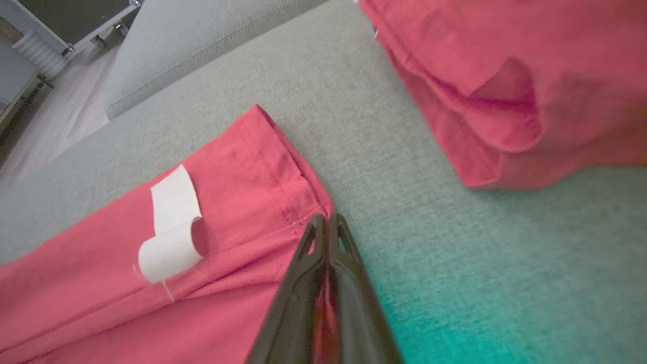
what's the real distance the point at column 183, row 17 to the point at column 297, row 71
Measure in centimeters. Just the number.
39.7
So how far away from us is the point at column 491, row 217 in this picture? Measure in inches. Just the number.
3.8
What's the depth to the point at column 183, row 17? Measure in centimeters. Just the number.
42.2
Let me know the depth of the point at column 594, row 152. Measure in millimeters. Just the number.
83
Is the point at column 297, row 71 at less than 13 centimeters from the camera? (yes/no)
no
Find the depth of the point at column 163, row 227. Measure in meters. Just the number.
0.131
